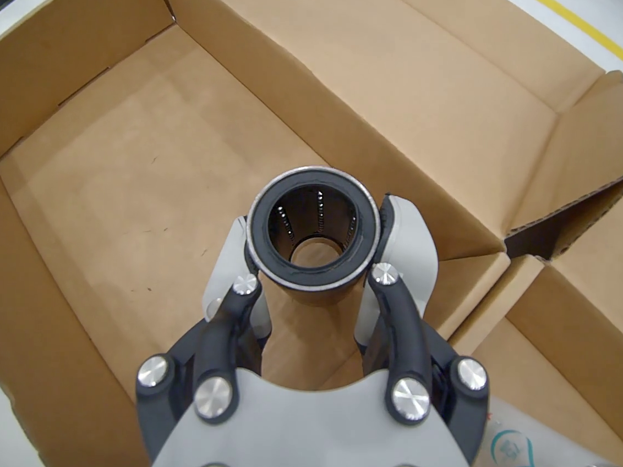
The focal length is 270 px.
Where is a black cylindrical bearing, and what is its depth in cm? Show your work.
Location: (313, 275)
Endpoints: (246, 228), (381, 228)
Size in pixels = 381 - 246 = 135 px
Physical size ≈ 5.2 cm
Depth = focal length · physical size / size in pixels = 270 · 5.2 / 135 = 10.4 cm
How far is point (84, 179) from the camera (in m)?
0.198
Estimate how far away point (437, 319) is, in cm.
11.2
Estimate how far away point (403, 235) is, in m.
0.098
